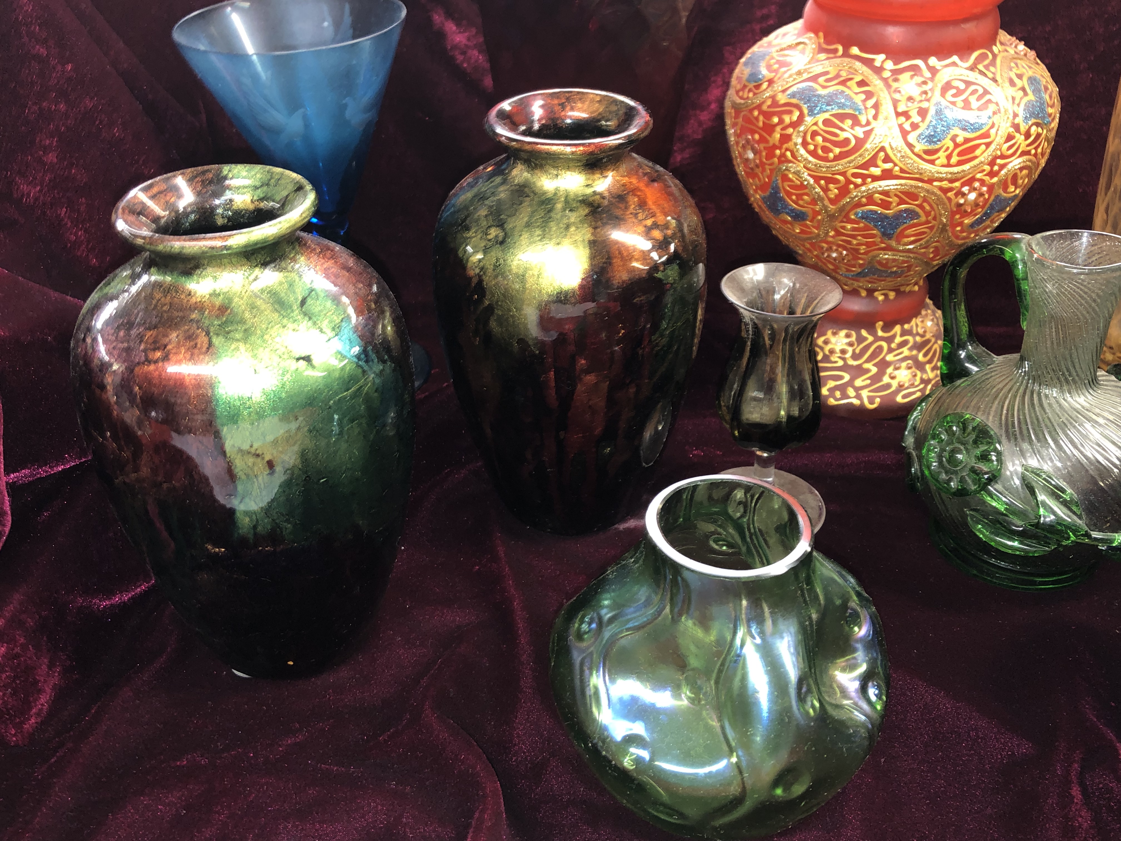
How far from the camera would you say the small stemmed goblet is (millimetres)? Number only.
650
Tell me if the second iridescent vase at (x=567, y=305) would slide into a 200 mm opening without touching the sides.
yes
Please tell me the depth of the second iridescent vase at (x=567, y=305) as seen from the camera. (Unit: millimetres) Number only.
612
